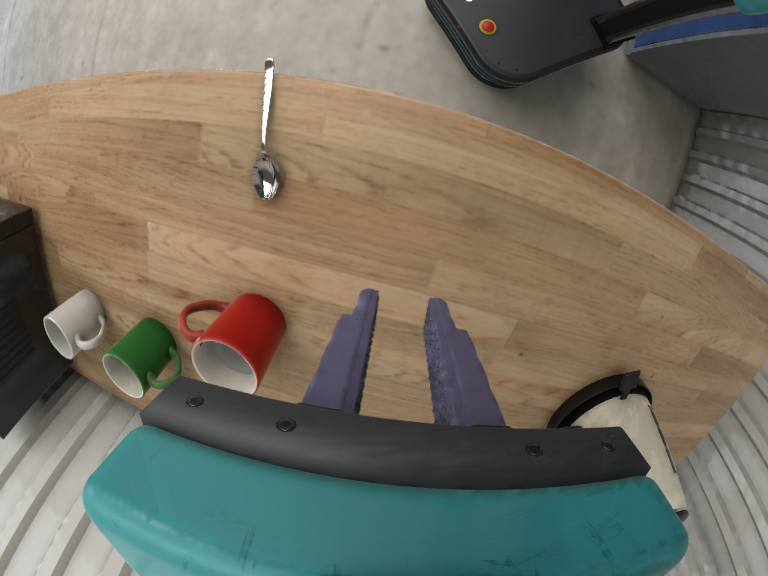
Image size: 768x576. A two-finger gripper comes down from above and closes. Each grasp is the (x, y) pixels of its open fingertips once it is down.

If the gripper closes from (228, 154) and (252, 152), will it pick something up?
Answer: No

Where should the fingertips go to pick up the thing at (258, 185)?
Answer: [[253, 139], [280, 138]]

